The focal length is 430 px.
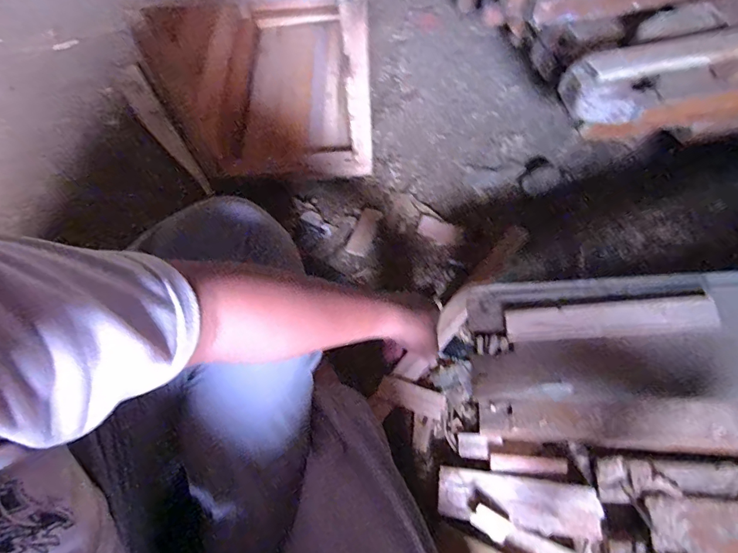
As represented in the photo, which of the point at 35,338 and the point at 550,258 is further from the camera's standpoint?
the point at 550,258

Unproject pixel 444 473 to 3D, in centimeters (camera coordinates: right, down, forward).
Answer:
(9.8, 25.6, 55.7)

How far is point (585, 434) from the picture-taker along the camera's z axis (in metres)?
0.540

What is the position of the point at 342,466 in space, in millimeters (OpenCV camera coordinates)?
(-31, 218, 491)

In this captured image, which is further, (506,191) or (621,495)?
(506,191)

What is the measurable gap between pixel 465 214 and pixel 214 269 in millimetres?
511

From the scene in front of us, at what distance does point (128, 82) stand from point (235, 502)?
3.080 feet

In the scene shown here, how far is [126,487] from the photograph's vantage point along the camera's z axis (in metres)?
0.377

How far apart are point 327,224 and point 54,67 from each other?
80.4 cm

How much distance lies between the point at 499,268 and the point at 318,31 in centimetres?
71.8

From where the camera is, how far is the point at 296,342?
40.3 cm

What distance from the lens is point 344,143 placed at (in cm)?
86.2

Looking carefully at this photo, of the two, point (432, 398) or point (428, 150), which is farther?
point (428, 150)

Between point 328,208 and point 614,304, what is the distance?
1.599 feet

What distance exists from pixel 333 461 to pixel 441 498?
16.2 cm

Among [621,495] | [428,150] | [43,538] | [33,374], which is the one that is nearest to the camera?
[33,374]

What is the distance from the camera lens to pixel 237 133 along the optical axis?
900 mm

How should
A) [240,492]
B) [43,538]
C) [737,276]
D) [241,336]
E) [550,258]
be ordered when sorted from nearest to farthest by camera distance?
[43,538], [241,336], [240,492], [737,276], [550,258]

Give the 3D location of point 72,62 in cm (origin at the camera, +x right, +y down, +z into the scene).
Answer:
(-69.7, -50.5, 101.1)

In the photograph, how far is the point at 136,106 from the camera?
0.946 meters

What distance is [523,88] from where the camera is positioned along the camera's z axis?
35.52 inches

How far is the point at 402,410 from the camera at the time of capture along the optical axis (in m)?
0.607

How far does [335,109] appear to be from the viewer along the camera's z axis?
2.922ft
